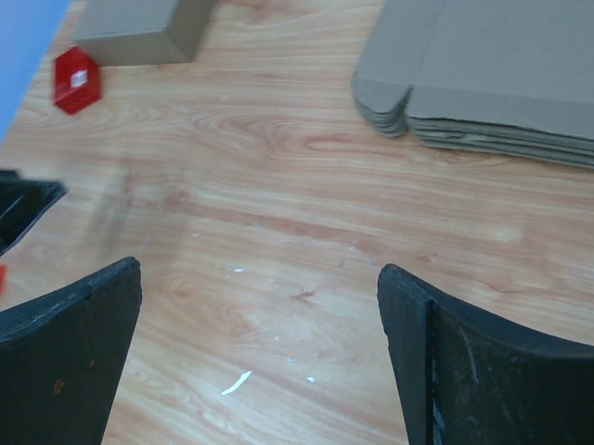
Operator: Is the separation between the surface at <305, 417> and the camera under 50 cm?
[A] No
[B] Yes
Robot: [B]
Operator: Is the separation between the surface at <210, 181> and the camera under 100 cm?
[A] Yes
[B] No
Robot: [A]
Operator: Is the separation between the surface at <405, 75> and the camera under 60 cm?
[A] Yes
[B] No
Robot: [A]
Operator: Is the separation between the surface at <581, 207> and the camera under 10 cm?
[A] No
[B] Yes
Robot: [A]
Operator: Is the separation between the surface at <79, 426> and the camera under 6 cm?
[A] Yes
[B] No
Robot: [B]
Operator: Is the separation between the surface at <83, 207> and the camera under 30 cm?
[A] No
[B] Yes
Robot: [A]
